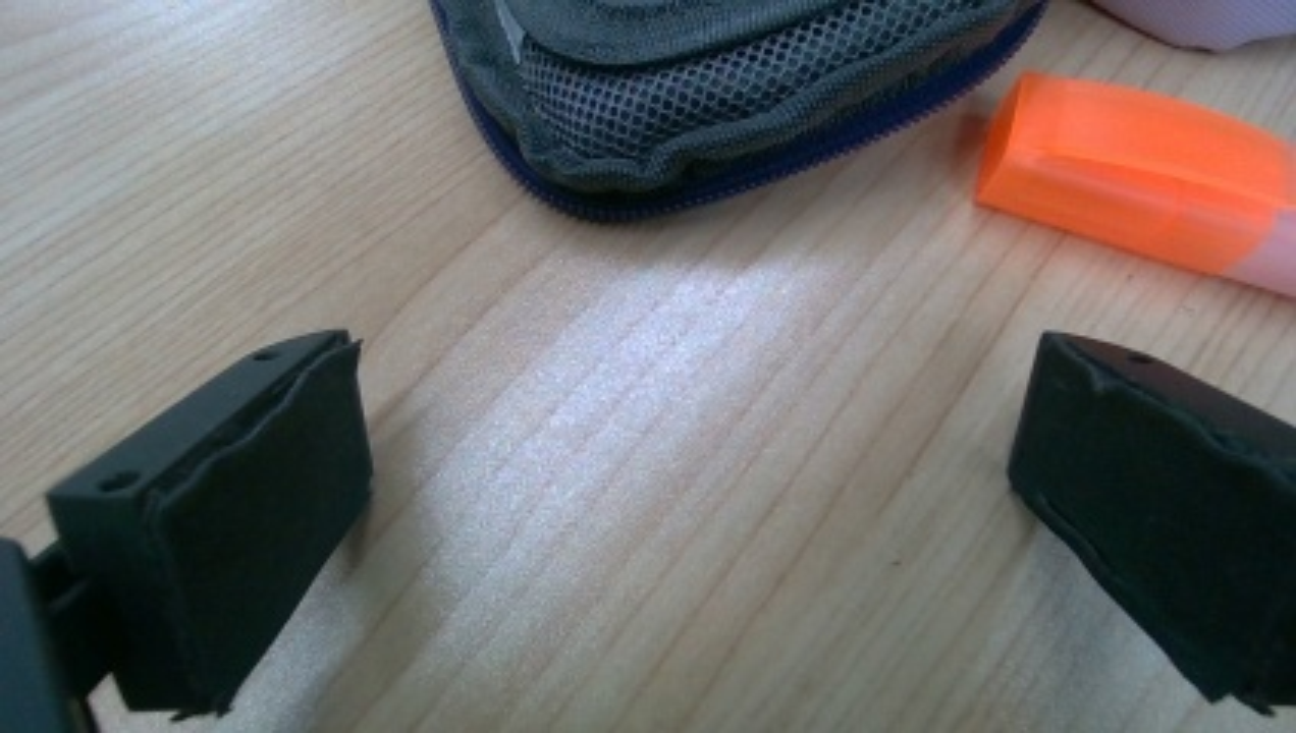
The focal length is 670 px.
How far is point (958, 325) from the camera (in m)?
0.106
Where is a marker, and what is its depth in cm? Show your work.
Position in the image: (1141, 175)
Edge pixels: (1130, 253), (1175, 97)
Span in pixels = √((1175 - 1130)² + (253 - 97)²) = 162 px
Actual span ≈ 2.5 cm
Distance from the camera = focal length × actual span / span in pixels = 670 × 2.5 / 162 = 10.3 cm
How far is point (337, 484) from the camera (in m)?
0.078
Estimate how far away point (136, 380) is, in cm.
10.2
